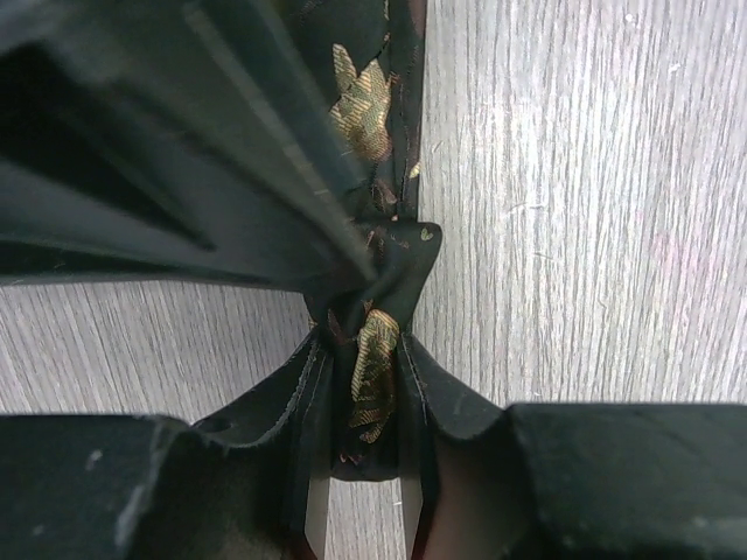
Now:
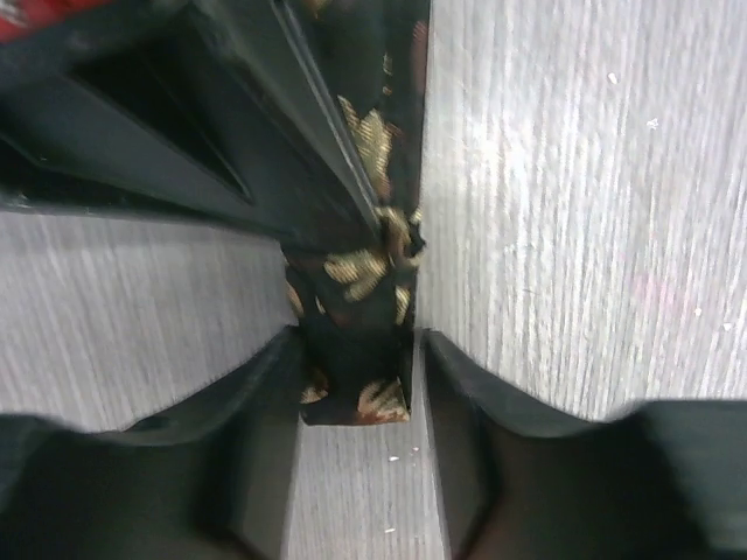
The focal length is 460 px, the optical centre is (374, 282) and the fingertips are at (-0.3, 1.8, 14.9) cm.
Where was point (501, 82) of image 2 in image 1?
[507, 28]
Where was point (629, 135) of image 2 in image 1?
[648, 83]
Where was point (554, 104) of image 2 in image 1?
[565, 51]
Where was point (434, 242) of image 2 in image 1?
[438, 201]
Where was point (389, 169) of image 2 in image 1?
[389, 123]
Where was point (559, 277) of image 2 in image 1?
[572, 238]
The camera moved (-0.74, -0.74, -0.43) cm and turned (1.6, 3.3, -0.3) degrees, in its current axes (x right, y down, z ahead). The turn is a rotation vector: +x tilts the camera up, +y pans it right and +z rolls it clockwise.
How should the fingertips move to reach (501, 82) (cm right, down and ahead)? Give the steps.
In image 1: (507, 28)
Lens distortion: small
Without the rotation = (507, 28) rotated by (-1.6, -3.3, 0.3) degrees = (478, 49)
Shift in y = 49 − 82 = -33 px
Pixels from centre = 49 − 282 = -233 px
Depth = (focal length × move down − pixels from centre × move ahead) / shift = (460 × (-0.74) − (-233) × (-0.43)) / (-33) = (-340.4 − 100.19) / (-33) = -440.59 / (-33) = 13.4 cm
Right of the camera = (x − centre x) × depth / focal length = (501 − 374) × 13.4 / 460 = 3.7 cm
Down from the camera = (y − centre y) × depth / focal length = (82 − 282) × 13.4 / 460 = -5.8 cm
Offset = (right, down, depth) − fingertips = (3.7, -5.8, 13.4) − (-0.3, 1.8, 14.9) = (4.0, -7.6, -1.5) cm
Is that point where the fingertips would close? no
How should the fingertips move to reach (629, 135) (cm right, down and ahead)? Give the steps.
In image 1: (648, 83)
Lens distortion: small
Without the rotation = (648, 83) rotated by (-1.6, -3.3, 0.3) degrees = (611, 105)
Shift in y = 105 − 135 = -30 px
Pixels from centre = 105 − 282 = -177 px
Depth = (focal length × move down − pixels from centre × move ahead) / shift = (460 × (-0.74) − (-177) × (-0.43)) / (-30) = (-340.4 − 76.11) / (-30) = -416.51 / (-30) = 13.9 cm
Right of the camera = (x − centre x) × depth / focal length = (629 − 374) × 13.9 / 460 = 7.7 cm
Down from the camera = (y − centre y) × depth / focal length = (135 − 282) × 13.9 / 460 = -4.4 cm
Offset = (right, down, depth) − fingertips = (7.7, -4.4, 13.9) − (-0.3, 1.8, 14.9) = (8.0, -6.2, -1.0) cm
Is that point where the fingertips would close? no
